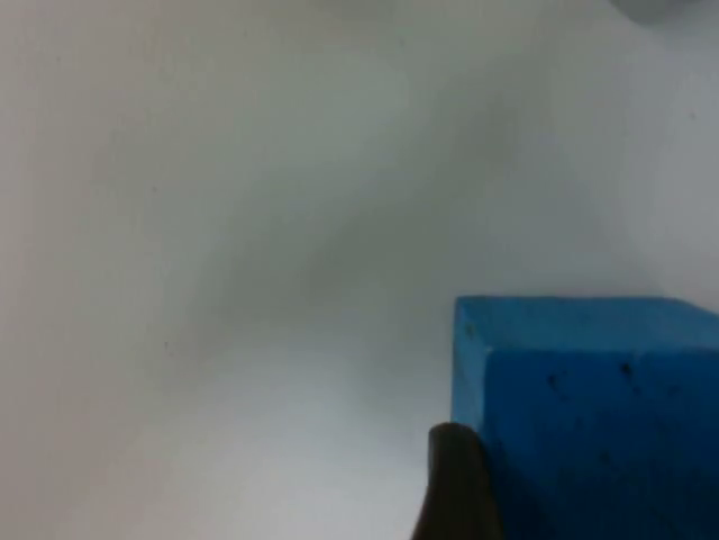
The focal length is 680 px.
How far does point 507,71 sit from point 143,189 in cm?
8.3

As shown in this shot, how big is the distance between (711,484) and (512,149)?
0.252 ft

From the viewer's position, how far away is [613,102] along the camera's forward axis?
0.15m

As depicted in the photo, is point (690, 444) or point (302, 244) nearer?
point (690, 444)

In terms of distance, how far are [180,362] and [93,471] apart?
3.3 centimetres

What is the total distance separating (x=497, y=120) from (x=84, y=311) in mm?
101

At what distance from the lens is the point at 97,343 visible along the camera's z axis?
6.16 inches

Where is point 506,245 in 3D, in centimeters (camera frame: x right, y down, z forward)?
(3.3, -1.0, 15.1)

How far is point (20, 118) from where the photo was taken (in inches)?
5.91

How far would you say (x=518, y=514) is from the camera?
107 mm

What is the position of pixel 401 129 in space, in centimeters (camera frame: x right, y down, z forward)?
(0.9, -3.5, 14.9)

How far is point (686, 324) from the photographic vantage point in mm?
126

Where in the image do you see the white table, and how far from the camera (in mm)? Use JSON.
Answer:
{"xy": [226, 225], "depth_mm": 152}

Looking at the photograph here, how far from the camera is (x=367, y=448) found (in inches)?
6.24

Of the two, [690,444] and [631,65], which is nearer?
[690,444]

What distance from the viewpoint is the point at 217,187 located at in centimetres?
15.1

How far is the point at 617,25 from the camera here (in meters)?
0.14

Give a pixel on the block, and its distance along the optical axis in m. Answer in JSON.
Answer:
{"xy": [584, 406], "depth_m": 0.104}

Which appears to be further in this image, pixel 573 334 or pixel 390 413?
pixel 390 413
